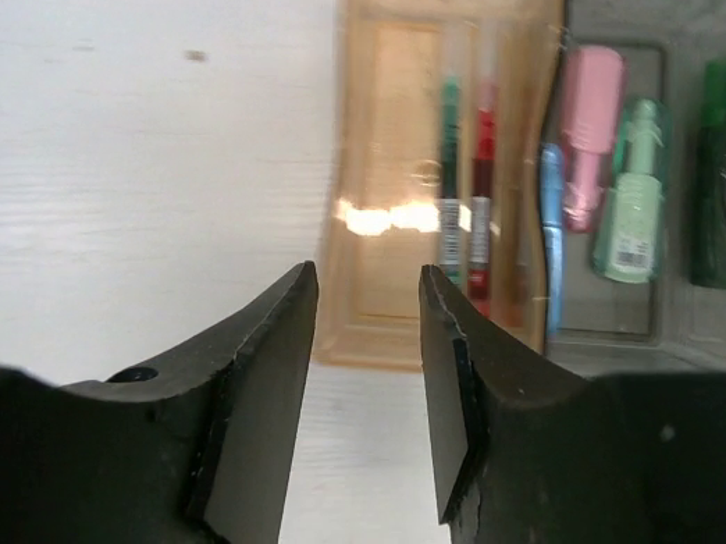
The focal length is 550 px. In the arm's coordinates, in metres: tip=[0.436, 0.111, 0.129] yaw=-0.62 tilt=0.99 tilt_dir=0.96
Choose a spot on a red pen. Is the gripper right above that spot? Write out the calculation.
Red pen: pixel (483, 162)
Going straight down, the gripper lands at: (381, 277)
Error right in the picture ≈ 0.047 m
Error up in the picture ≈ 0.055 m
Picture right, in the arm's axes = (cos(yaw), sin(yaw)) = (cos(-0.62), sin(-0.62)) = (0.814, -0.581)
Picture up, in the arm's axes = (-sin(yaw), cos(yaw)) = (0.581, 0.814)
Move = error right × picture right + error up × picture up = 0.047 × (0.814, -0.581) + 0.055 × (0.581, 0.814) = (0.070, 0.017) m
Target = tip + move = (0.436, 0.111) + (0.070, 0.017) = (0.506, 0.128) m
Distance to move = √(0.070² + 0.017²) = 0.072 m
Lined up (within 0.02 m)? 0.072 ≥ 0.02, so no
